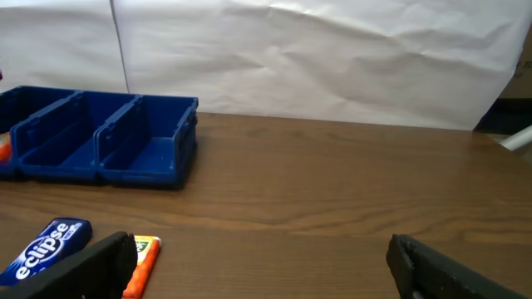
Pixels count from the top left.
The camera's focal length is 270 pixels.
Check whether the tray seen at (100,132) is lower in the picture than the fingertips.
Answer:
No.
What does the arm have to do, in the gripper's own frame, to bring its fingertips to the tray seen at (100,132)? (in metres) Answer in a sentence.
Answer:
In the tool frame, the offset from the fingertips to the tray seen at (100,132) is 0.213 m to the left, 0.067 m down and 0.238 m forward.
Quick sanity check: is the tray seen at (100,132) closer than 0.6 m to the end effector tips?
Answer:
Yes
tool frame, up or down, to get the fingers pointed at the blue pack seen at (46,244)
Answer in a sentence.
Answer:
In the tool frame, the vertical direction toward the blue pack seen at (46,244) is down.
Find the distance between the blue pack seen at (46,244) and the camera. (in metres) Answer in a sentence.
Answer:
Relative to the camera, the blue pack seen at (46,244) sits at a depth of 0.257 m.
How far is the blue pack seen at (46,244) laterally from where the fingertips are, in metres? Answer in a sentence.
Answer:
The arm's lateral step to align the jaws with the blue pack seen at (46,244) is 0.210 m to the left.
